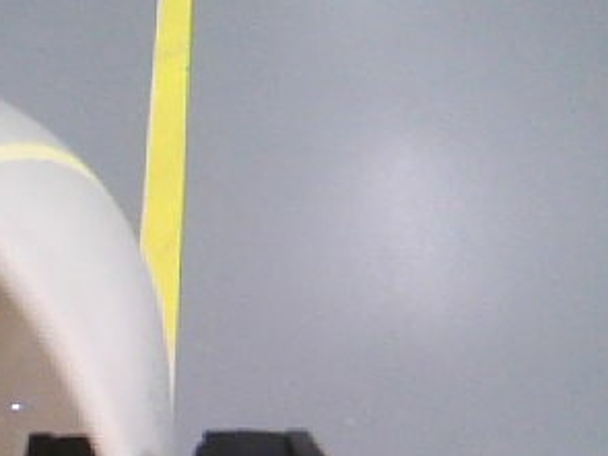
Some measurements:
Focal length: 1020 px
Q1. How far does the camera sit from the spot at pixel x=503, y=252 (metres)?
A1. Somewhere near 1.313 metres.

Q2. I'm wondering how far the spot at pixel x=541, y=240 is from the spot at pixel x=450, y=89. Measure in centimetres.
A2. It's about 28.1 centimetres.

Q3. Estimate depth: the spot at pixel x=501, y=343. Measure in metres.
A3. I'd estimate 1.230 metres.

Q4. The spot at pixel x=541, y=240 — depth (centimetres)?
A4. It's roughly 132.8 centimetres from the lens.

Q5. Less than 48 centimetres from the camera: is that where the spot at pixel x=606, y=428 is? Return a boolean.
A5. false

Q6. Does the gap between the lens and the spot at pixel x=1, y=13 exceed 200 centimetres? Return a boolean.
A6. false

